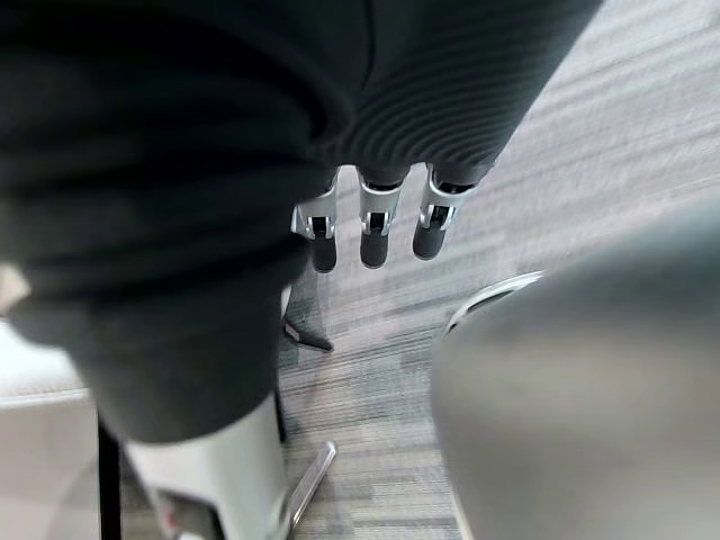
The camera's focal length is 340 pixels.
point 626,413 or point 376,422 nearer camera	point 626,413
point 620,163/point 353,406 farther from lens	point 353,406
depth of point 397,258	671 millimetres
